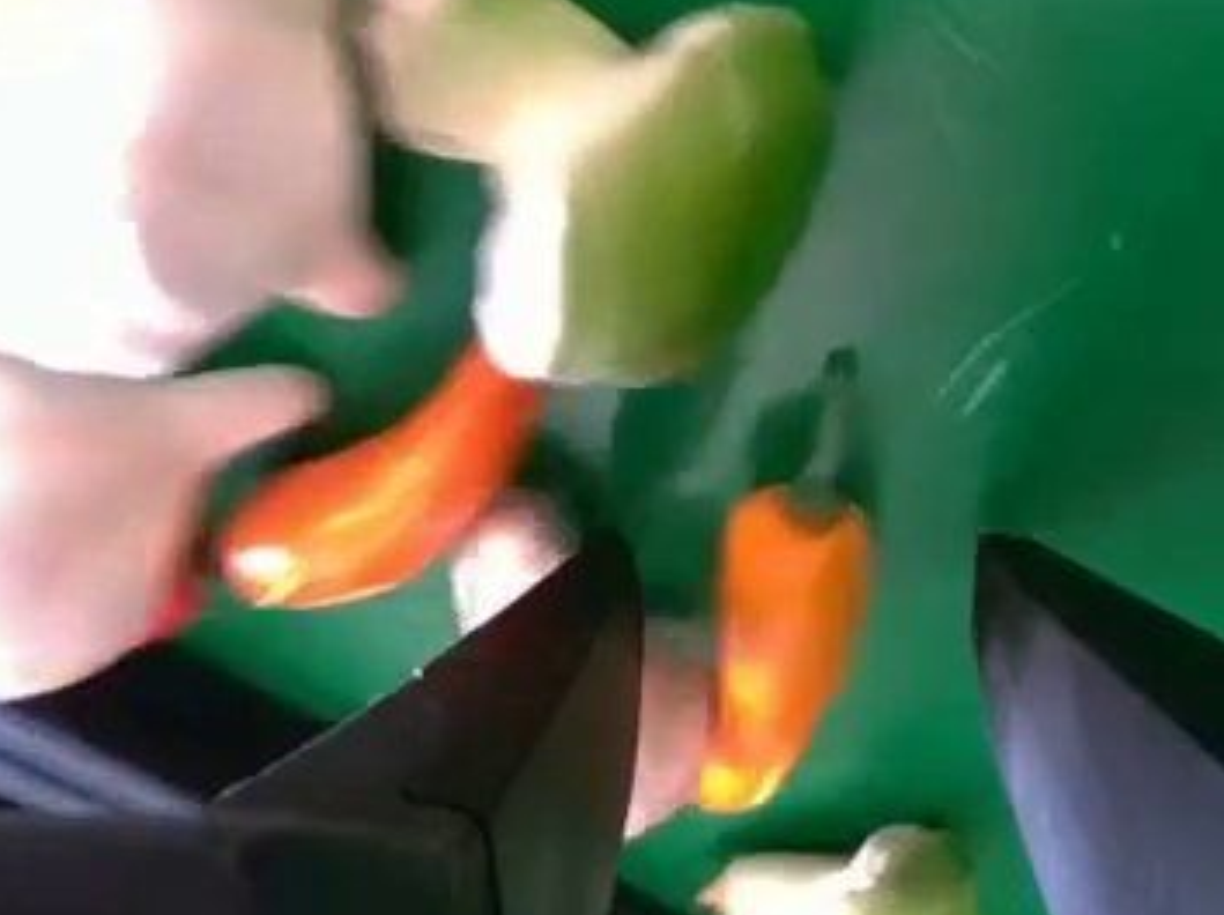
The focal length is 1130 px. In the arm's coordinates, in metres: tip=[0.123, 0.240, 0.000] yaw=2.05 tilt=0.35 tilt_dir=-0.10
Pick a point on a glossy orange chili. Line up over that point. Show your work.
Glossy orange chili: at (372, 493)
Where the gripper would land: (813, 581)
Offset right in the picture ≈ -0.041 m
Offset up in the picture ≈ 0.009 m
Picture right, in the arm's axes = (cos(yaw), sin(yaw)) = (cos(2.05), sin(2.05)) = (-0.461, 0.887)
Picture up, in the arm's axes = (-sin(yaw), cos(yaw)) = (-0.887, -0.461)
Move = offset right × picture right + offset up × picture up = -0.041 × (-0.461, 0.887) + 0.009 × (-0.887, -0.461) = (0.011, -0.041) m
Target = tip + move = (0.123, 0.240) + (0.011, -0.041) = (0.134, 0.199) m
Length of the move = √(0.011² + (-0.041)²) = 0.042 m
Lined up to begin with (within 0.02 m)? 0.042 ≥ 0.02, so no
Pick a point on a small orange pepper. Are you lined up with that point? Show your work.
Small orange pepper: at (778, 632)
Where the gripper would land: (813, 581)
Offset right in the picture ≈ -0.003 m
Offset up in the picture ≈ -0.001 m
Picture right, in the arm's axes = (cos(yaw), sin(yaw)) = (cos(2.05), sin(2.05)) = (-0.461, 0.887)
Picture up, in the arm's axes = (-sin(yaw), cos(yaw)) = (-0.887, -0.461)
Move = offset right × picture right + offset up × picture up = -0.003 × (-0.461, 0.887) + (-0.001) × (-0.887, -0.461) = (0.002, -0.002) m
Target = tip + move = (0.123, 0.240) + (0.002, -0.002) = (0.125, 0.238) m
Length of the move = √(0.002² + (-0.002)²) = 0.003 m
Lined up (within 0.02 m)? 0.003 < 0.02, so yes
